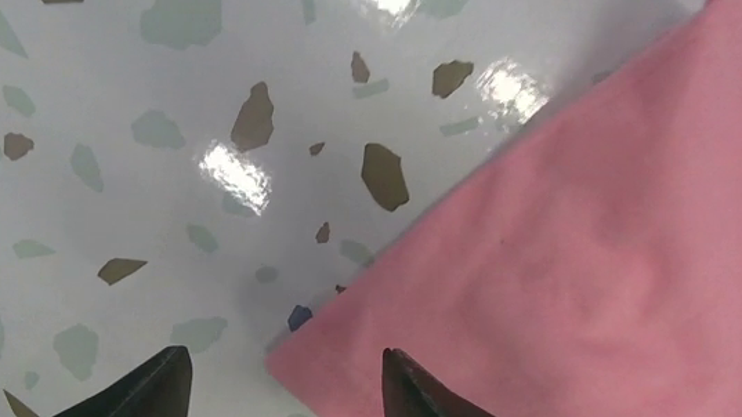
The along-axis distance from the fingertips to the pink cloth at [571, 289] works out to 24mm.
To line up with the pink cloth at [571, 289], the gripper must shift right.
